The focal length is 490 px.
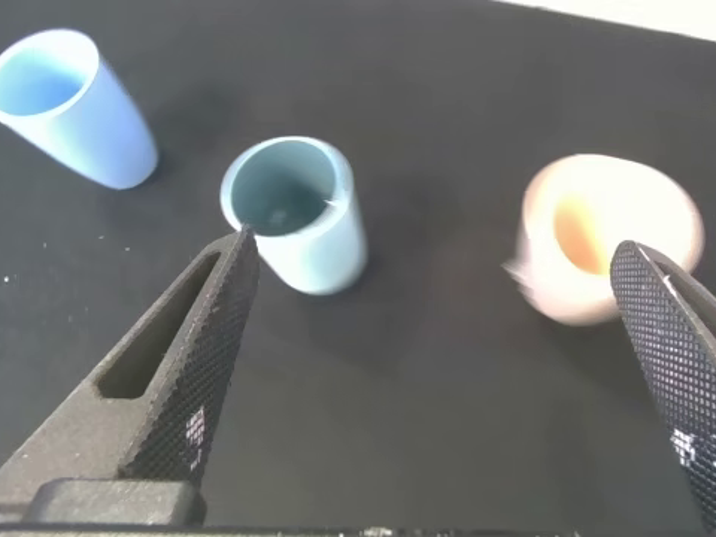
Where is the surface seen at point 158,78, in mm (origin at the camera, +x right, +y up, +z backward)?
(-186, 179, -474)

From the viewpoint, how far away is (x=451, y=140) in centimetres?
39.6

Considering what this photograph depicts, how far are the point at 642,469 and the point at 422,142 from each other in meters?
0.285

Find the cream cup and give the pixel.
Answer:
(606, 237)

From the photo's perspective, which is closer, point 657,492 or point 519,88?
point 657,492

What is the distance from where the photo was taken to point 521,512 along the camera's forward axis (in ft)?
0.939

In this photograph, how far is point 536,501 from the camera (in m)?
0.287

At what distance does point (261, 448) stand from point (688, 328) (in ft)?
0.952

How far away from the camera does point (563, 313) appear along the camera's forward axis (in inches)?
12.19

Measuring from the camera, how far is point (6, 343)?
38.6cm

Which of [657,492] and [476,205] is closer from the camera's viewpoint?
[657,492]

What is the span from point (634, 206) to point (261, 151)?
219 mm

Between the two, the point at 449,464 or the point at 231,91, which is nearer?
the point at 449,464

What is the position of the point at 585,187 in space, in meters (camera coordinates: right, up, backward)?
(0.129, 0.046, -0.264)

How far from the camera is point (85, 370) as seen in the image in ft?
1.209

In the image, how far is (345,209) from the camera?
0.919ft

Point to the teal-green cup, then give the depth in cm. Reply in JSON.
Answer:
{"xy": [300, 209], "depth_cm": 35.4}

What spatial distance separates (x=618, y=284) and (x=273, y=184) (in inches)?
9.61

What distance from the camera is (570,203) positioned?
270mm
